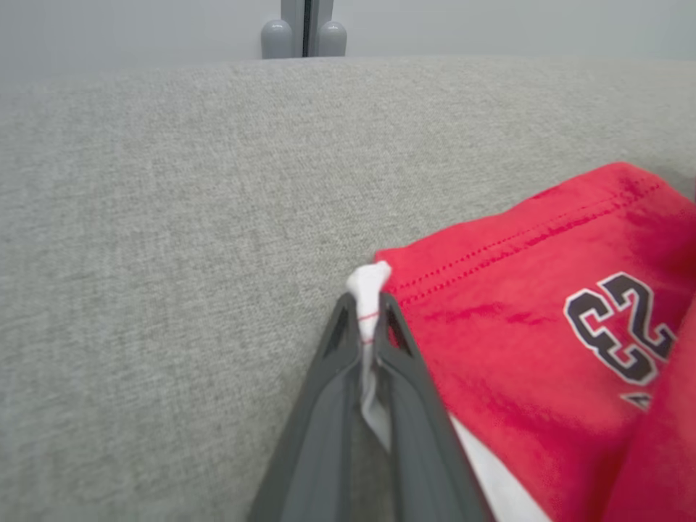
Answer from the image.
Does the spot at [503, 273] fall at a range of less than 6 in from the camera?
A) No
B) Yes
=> B)
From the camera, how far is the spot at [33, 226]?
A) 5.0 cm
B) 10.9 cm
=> B)
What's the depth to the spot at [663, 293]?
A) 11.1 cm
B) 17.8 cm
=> A)
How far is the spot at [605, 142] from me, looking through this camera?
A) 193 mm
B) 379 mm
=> A)
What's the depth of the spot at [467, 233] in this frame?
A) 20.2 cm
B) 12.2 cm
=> B)
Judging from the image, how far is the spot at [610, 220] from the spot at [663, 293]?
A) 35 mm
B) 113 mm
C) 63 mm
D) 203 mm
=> A)
